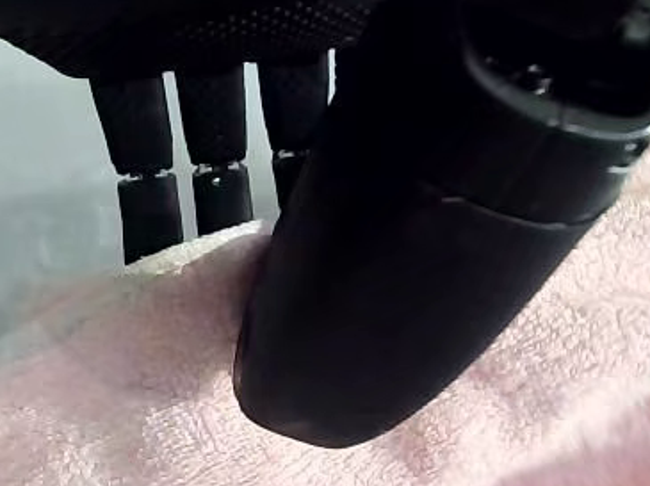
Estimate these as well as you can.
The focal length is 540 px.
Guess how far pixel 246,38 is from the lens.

2.8 in.

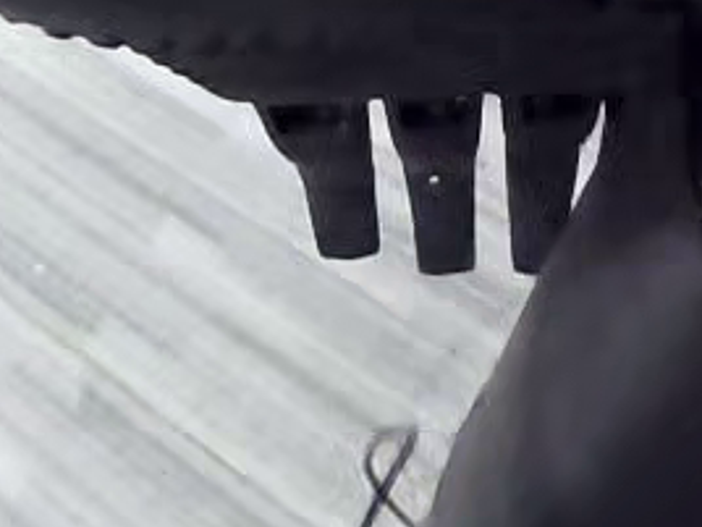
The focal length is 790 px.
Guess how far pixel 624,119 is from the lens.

2.5 in.

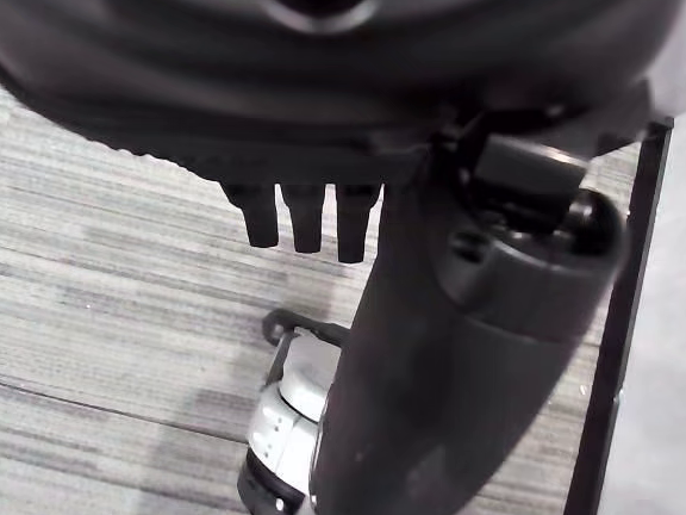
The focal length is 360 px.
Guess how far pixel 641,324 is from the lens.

22.5 in.

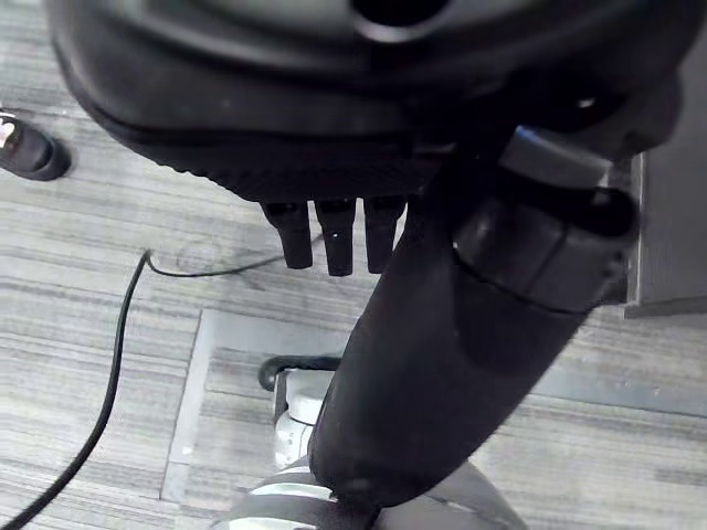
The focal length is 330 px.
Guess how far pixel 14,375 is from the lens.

22.3 in.

